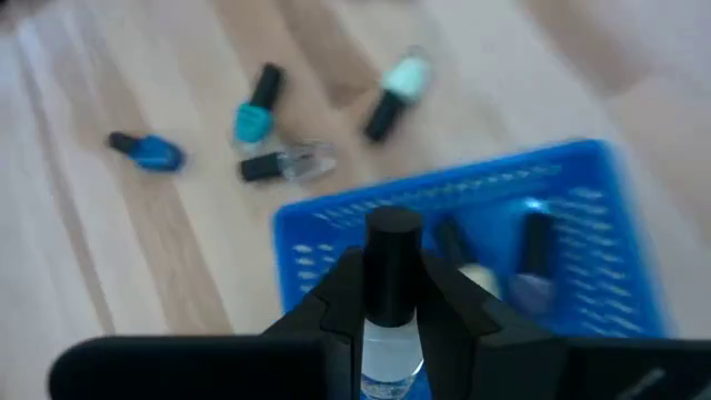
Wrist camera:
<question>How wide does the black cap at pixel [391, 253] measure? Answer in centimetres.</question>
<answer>1.3</answer>
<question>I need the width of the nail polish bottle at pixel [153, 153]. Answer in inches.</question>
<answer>1.0</answer>
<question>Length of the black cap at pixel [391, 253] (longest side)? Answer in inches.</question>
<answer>1.2</answer>
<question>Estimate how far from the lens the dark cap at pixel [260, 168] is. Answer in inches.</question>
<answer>9.0</answer>
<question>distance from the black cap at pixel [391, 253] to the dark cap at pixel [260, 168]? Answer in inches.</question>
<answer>6.5</answer>
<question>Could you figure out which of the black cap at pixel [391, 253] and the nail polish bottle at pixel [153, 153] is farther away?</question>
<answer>nail polish bottle</answer>
